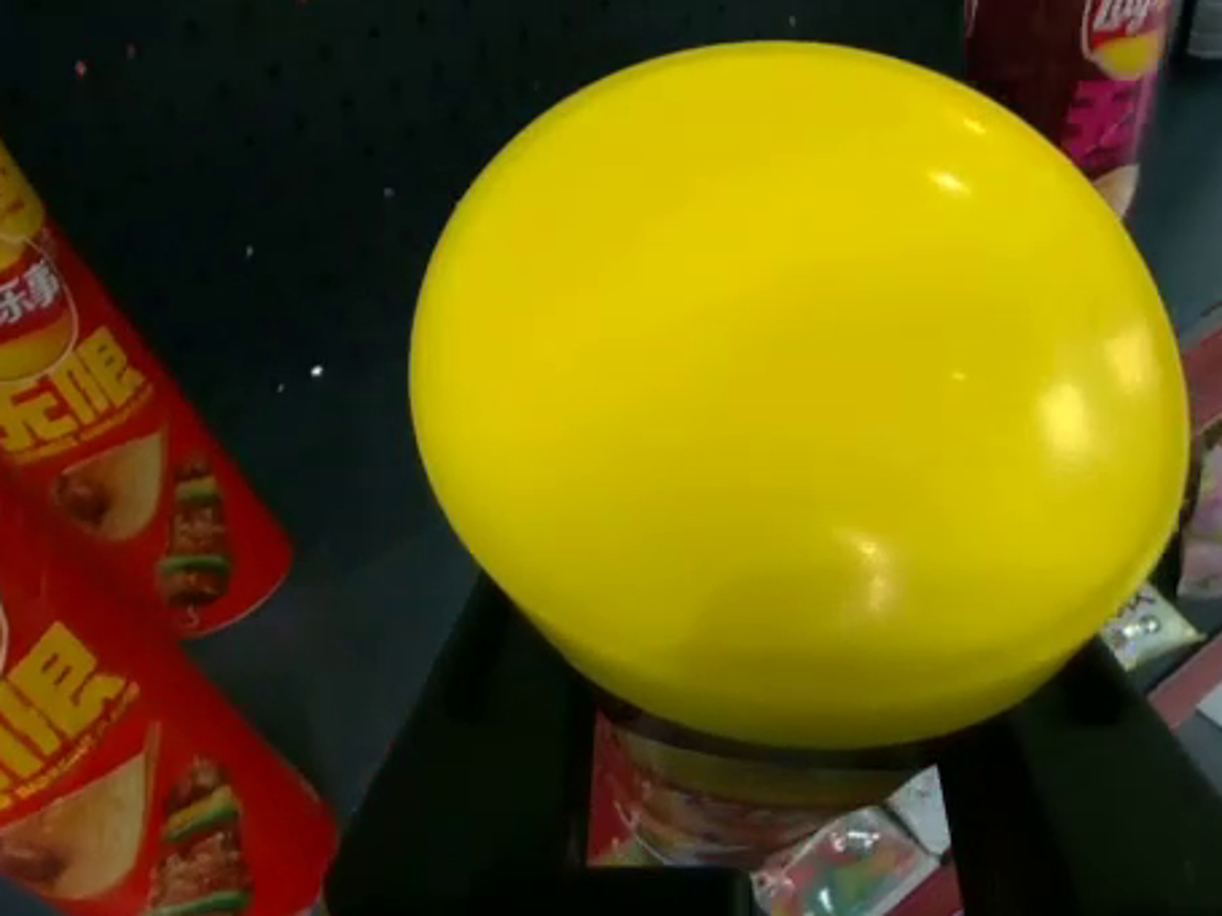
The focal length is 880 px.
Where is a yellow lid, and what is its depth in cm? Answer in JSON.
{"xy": [796, 398], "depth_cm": 6.9}
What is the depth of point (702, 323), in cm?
7.0
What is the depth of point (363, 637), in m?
0.363
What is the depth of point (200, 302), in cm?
44.3
